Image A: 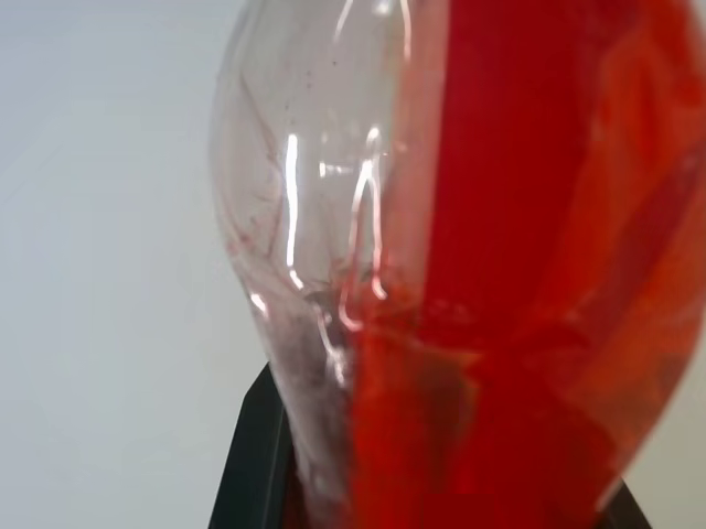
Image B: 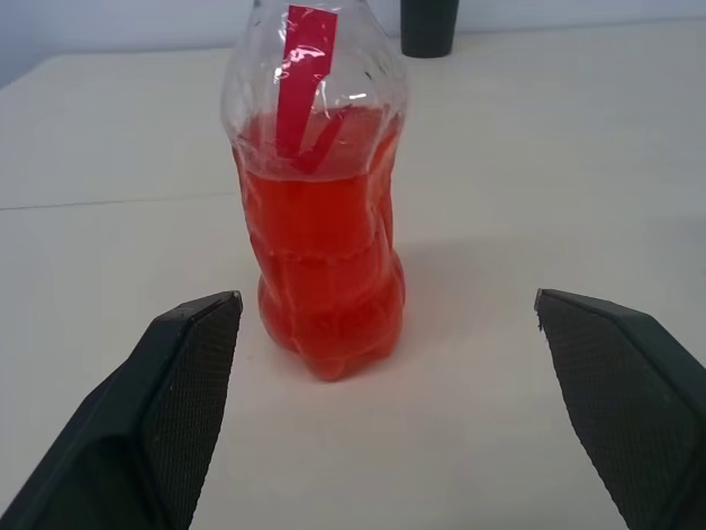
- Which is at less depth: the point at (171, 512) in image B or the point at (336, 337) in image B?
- The point at (171, 512) in image B
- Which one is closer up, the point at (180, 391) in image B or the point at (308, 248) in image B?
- The point at (180, 391) in image B
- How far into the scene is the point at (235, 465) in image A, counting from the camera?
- Approximately 6.1 cm
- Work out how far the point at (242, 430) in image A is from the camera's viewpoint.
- Approximately 6.6 cm
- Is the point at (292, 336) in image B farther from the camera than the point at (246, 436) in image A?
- Yes
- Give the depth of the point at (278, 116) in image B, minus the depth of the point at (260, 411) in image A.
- 5.6 cm
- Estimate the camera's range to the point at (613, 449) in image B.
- Approximately 7.4 cm
